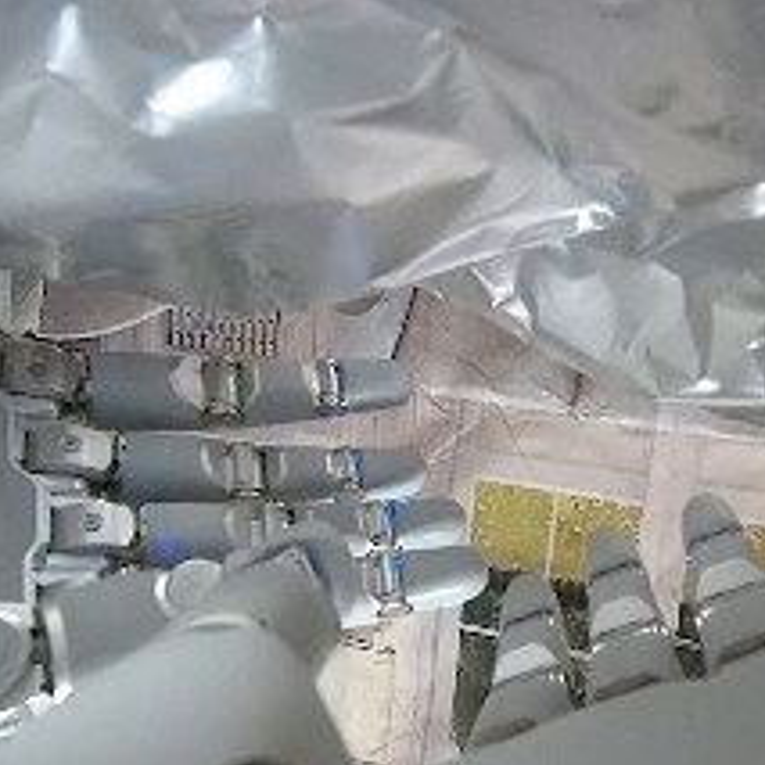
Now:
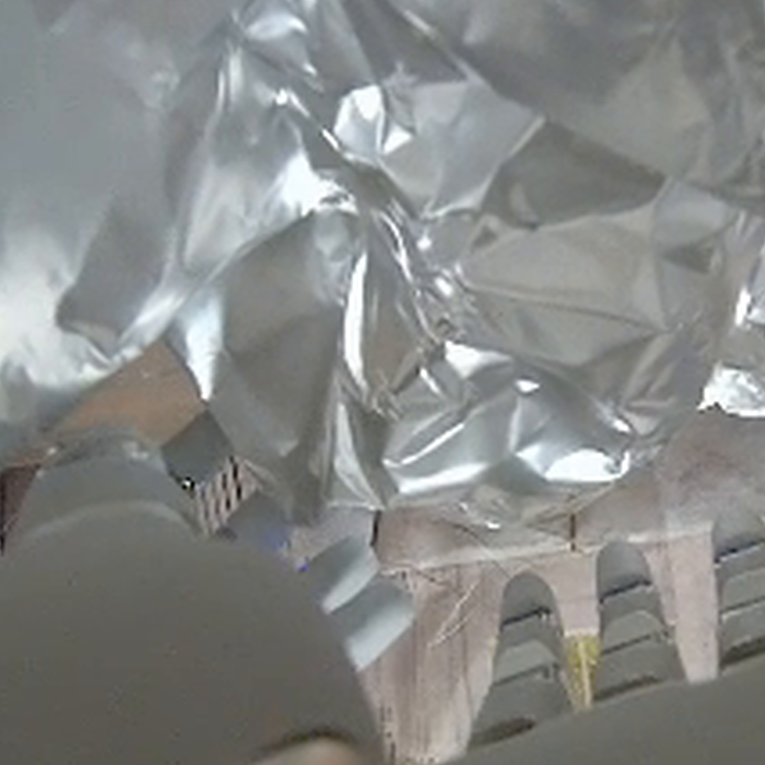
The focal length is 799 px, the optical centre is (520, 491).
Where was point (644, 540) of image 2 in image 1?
[635, 425]
